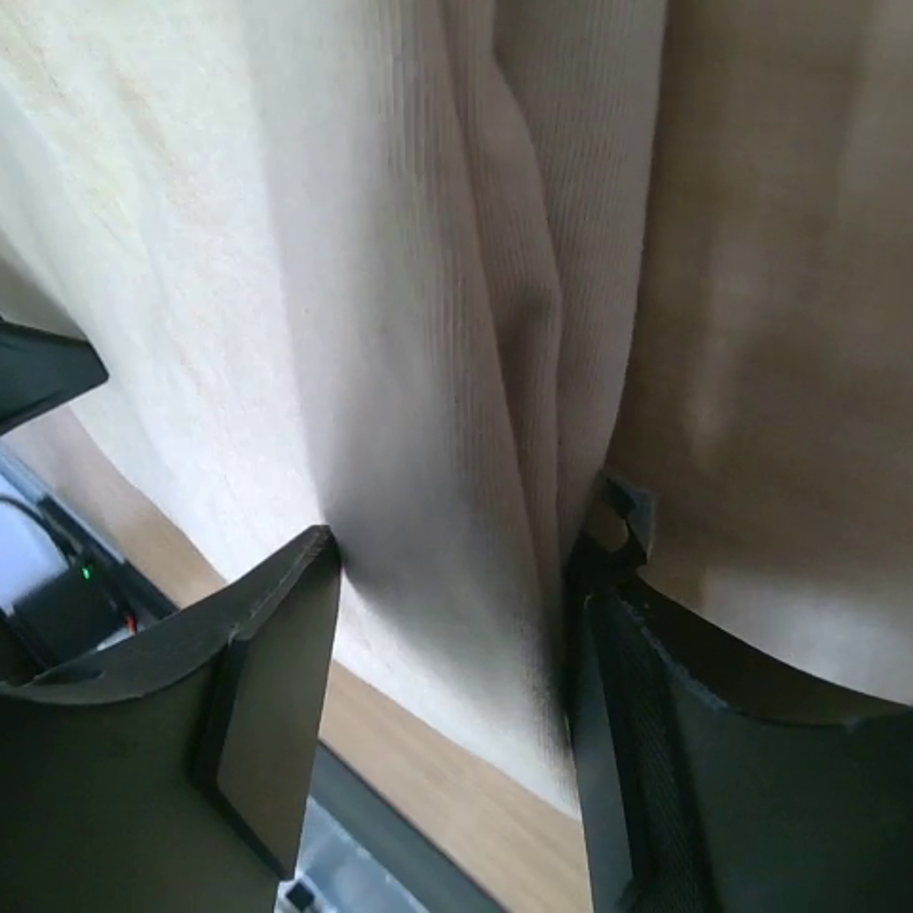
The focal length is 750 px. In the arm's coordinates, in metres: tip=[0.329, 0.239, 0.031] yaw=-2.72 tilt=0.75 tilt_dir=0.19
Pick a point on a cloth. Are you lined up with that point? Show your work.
Cloth: at (333, 229)
Going straight down, the gripper lands at: (443, 545)
Gap right in the picture: about -0.013 m
Gap up in the picture: about 0.065 m
Picture right, in the arm's axes = (cos(yaw), sin(yaw)) = (cos(-2.72), sin(-2.72)) = (-0.912, -0.409)
Picture up, in the arm's axes = (-sin(yaw), cos(yaw)) = (0.409, -0.912)
Move = gap right * picture right + gap up * picture up = -0.013 * (-0.912, -0.409) + 0.065 * (0.409, -0.912) = (0.038, -0.054) m
Goal = tip + move = (0.329, 0.239) + (0.038, -0.054) = (0.367, 0.185) m
Length of the move = sqrt(0.038^2 + (-0.054)^2) = 0.066 m
Lined up (within 0.02 m)? 0.066 >= 0.02, so no
